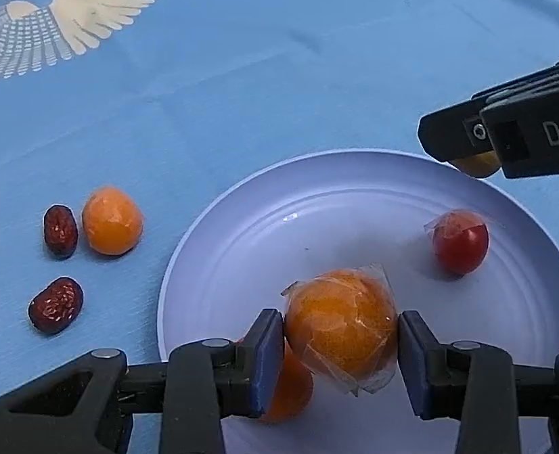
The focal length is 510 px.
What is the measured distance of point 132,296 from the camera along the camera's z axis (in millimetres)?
257

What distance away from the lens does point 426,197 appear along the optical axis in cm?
27.8

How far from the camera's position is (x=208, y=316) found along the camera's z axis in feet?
0.788

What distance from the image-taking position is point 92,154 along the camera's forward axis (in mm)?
328

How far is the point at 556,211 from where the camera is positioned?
0.910ft

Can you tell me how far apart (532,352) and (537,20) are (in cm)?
38.6

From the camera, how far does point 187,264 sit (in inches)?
9.53

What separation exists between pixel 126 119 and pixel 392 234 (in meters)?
0.208

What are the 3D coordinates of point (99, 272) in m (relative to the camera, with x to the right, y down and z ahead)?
(-0.101, 0.026, 0.267)

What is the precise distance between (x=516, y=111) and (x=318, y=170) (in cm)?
17.7

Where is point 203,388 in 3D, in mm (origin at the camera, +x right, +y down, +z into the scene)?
(-14, 29, 86)

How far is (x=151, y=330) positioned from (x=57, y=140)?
17.7cm

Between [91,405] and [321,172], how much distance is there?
0.221m

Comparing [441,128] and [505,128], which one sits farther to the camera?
[441,128]

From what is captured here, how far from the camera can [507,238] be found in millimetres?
251

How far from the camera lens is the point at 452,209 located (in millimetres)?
272

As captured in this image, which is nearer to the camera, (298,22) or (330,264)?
(330,264)

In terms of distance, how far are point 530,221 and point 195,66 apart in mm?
279

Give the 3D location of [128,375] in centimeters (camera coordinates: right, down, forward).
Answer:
(-3.1, 3.0, 9.6)

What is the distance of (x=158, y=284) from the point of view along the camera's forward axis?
262 mm

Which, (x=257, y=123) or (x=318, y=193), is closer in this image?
(x=318, y=193)

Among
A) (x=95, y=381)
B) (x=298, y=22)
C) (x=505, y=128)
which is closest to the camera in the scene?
(x=95, y=381)

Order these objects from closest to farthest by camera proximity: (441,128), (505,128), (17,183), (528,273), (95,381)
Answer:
(95,381) → (505,128) → (441,128) → (528,273) → (17,183)
